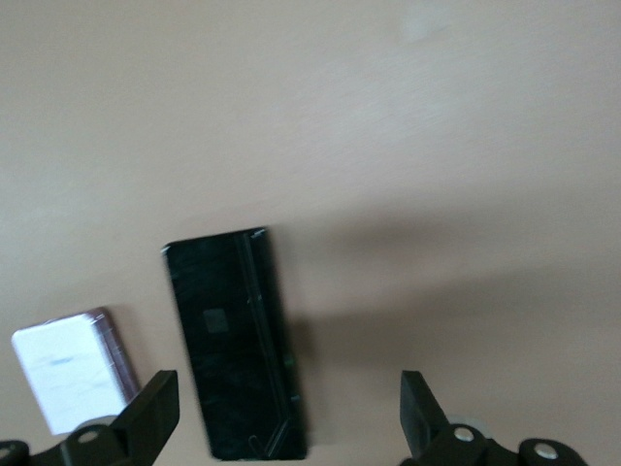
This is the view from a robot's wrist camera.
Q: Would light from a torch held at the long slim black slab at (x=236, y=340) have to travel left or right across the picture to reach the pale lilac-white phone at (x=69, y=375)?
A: left
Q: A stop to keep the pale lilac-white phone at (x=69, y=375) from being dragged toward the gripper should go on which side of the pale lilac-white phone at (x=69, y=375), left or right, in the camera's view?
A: right
